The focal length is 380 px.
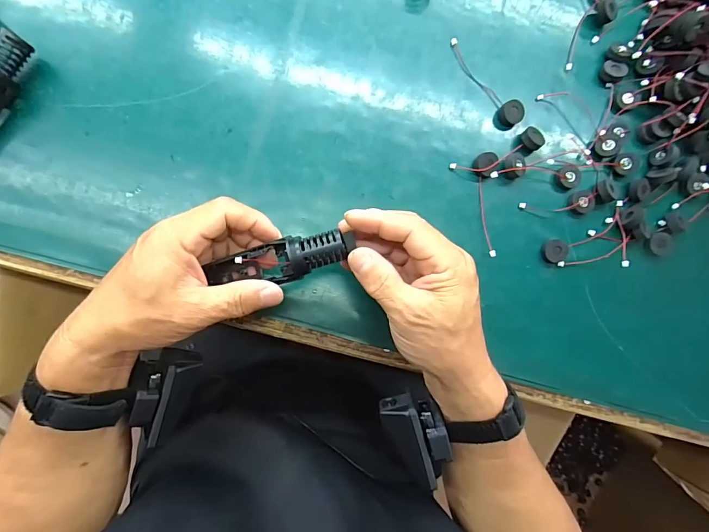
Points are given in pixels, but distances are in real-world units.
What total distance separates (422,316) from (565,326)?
18.2cm

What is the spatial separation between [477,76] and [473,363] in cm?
25.7

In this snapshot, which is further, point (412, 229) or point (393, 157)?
point (393, 157)

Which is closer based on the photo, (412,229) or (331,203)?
(412,229)

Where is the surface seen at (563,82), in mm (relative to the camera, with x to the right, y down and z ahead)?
(194, -170, 353)

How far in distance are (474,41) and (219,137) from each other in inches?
9.60

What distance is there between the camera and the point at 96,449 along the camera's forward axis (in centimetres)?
27.1

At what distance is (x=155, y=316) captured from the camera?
0.234 meters

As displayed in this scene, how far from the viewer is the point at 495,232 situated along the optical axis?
0.339 m

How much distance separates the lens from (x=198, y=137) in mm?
323

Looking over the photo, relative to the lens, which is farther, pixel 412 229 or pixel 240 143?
pixel 240 143

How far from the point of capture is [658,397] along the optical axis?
35.4cm

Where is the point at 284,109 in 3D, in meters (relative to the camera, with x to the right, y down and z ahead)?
(-0.061, -0.135, 0.330)

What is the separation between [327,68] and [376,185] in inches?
4.38

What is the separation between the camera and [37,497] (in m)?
0.254

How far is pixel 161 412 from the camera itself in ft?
0.925

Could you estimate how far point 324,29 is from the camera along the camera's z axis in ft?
1.101

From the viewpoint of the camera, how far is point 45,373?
235 mm

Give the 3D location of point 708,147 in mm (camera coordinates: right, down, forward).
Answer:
(325, -108, 351)

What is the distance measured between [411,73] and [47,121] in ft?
1.020

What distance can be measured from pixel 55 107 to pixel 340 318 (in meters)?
0.294
